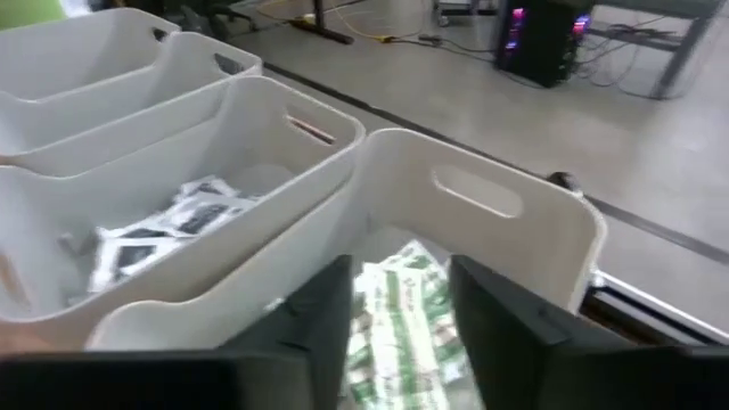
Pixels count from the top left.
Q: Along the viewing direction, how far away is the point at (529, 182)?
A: 199 millimetres
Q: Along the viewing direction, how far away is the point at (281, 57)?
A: 2780 millimetres
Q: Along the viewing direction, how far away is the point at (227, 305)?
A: 182 millimetres
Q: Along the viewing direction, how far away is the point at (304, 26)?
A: 3223 millimetres
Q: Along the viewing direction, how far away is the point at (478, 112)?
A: 2136 millimetres
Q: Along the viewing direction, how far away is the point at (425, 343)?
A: 167 millimetres
